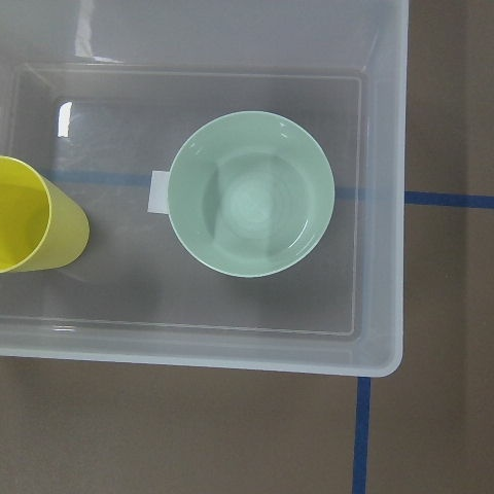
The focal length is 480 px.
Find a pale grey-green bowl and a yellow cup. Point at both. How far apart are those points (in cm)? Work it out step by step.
Pale grey-green bowl: at (253, 195), depth ≈ 38.7 cm
Yellow cup: at (8, 214), depth ≈ 36.5 cm
Difference in the image plane ≈ 18.6 cm
Depth difference = 38.7 − 36.5 = 2.2 cm
Distance = √(difference in the image plane² + depth difference²) = √(18.6² + 2.2²) = 18.7 cm
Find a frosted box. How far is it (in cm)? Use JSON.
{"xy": [382, 309], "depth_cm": 30.8}
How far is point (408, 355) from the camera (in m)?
0.368
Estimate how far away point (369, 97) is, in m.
0.387
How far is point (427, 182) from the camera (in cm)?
38.3
